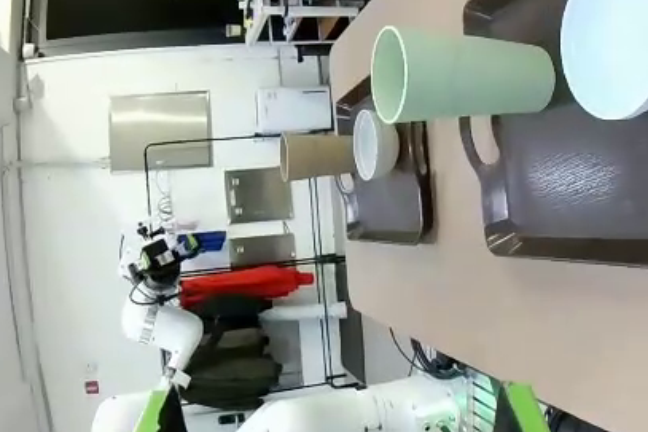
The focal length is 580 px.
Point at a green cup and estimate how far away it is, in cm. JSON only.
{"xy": [462, 77], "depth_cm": 47.0}
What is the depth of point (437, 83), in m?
0.46
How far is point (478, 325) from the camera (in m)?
0.72
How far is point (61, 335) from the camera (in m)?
4.70
